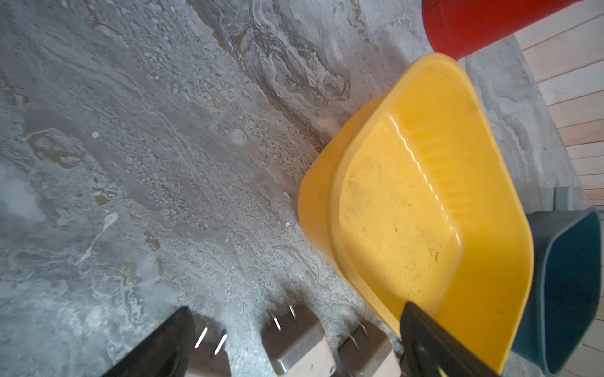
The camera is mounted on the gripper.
Depth to the yellow tub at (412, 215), please. A rough figure will do. 22 cm
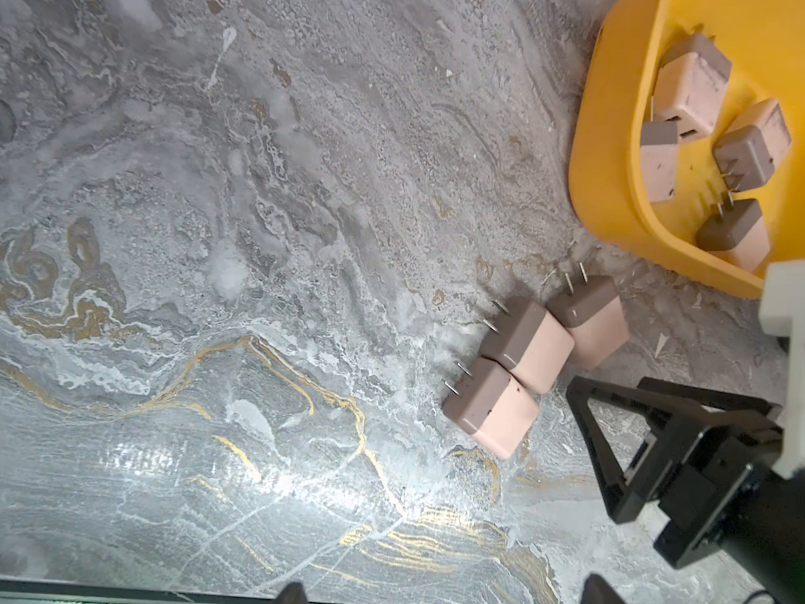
Depth to the yellow tub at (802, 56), please. A rough figure will do. 27 cm
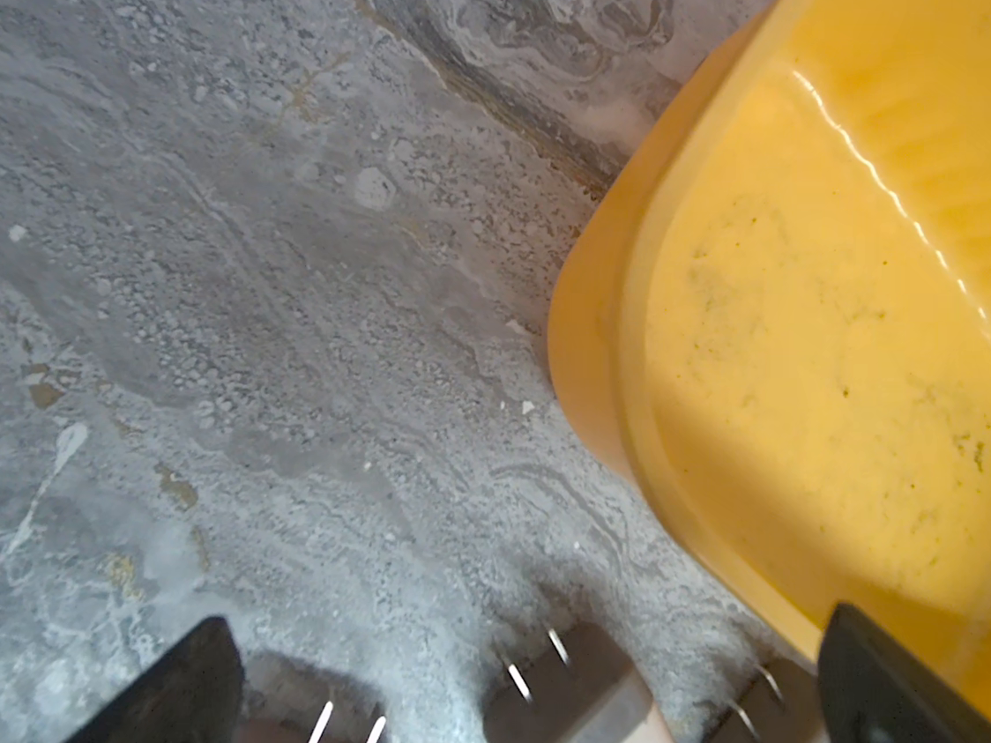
Depth to the yellow tub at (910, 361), please. A rough figure will do. 22 cm
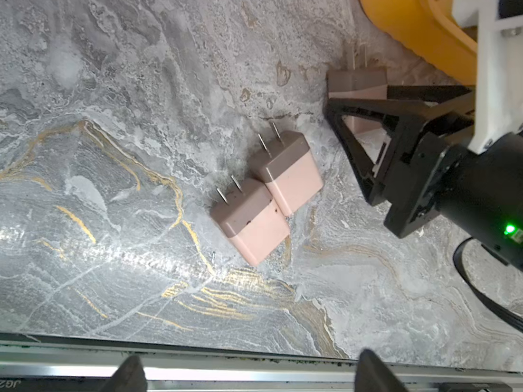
Depth to the yellow tub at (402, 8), please. A rough figure will do. 21 cm
